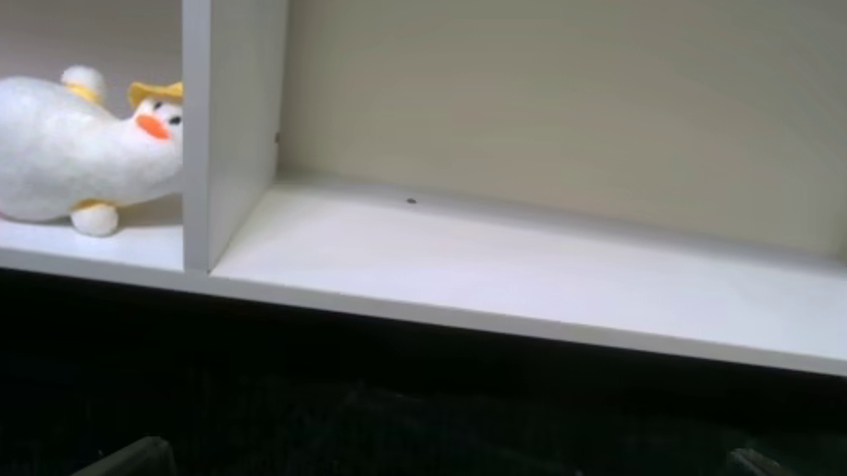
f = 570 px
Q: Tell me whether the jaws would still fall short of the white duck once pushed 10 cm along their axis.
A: Yes.
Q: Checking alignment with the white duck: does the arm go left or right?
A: Left.
